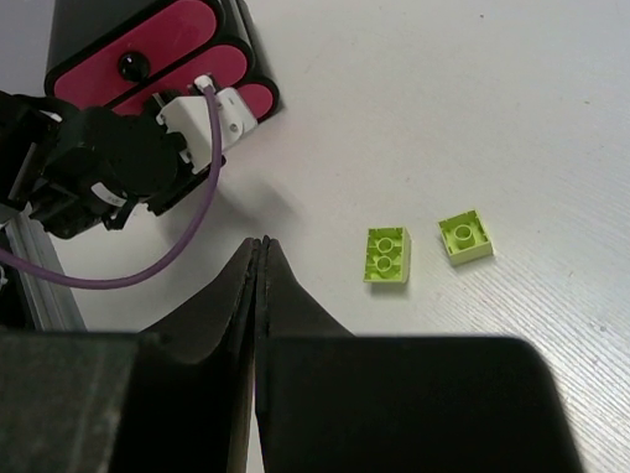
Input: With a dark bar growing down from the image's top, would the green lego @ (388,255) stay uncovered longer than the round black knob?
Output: yes
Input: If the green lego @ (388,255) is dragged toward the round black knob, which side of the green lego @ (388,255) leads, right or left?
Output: left
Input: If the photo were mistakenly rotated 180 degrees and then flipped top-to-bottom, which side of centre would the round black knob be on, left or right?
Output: right
